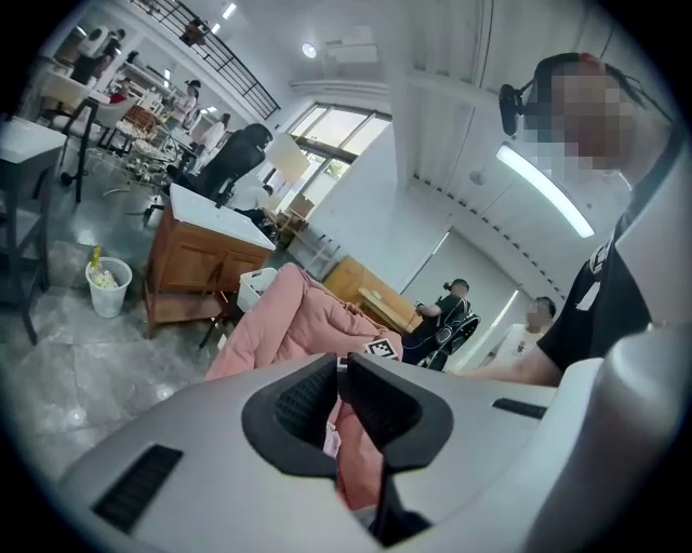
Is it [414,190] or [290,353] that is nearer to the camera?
[290,353]

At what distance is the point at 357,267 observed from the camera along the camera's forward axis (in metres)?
3.063

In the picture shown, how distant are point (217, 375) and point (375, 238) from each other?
10.259 feet

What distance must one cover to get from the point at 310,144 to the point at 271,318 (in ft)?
19.315

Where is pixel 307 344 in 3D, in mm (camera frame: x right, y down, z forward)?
(-146, 263, 588)

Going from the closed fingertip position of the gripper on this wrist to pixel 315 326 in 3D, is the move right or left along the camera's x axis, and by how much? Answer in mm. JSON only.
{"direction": "left", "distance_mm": 124}

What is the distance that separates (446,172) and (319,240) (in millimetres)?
2523

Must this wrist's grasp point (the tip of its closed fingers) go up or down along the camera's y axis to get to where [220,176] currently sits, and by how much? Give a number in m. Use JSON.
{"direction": "up", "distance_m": 0.876}

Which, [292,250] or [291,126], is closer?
[292,250]

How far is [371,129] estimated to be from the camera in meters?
3.869

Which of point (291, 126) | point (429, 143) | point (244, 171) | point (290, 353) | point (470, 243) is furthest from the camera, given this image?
point (291, 126)

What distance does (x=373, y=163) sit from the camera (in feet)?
10.800

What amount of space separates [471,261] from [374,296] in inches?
82.70

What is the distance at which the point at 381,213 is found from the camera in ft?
10.307

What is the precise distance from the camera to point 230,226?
786 mm

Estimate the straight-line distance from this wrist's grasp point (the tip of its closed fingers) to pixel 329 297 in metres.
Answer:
0.559

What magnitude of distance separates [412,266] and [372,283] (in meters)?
0.831

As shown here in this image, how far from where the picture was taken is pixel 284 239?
3.338 metres

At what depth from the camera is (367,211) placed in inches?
127.08

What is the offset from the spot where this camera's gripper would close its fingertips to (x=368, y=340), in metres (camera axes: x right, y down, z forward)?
(0.090, 0.237, 0.578)

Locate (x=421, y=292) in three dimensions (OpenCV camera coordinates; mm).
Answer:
(1435, 326, 2949)

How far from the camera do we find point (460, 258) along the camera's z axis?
9.231 ft

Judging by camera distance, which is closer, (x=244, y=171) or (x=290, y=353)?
(x=290, y=353)

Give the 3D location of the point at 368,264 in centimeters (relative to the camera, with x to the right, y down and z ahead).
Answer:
(43.0, -21.5, 313.0)

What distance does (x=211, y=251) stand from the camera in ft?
2.213

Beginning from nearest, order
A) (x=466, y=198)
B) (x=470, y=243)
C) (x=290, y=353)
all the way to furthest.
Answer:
(x=290, y=353), (x=466, y=198), (x=470, y=243)

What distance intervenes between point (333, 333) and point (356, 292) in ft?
7.872
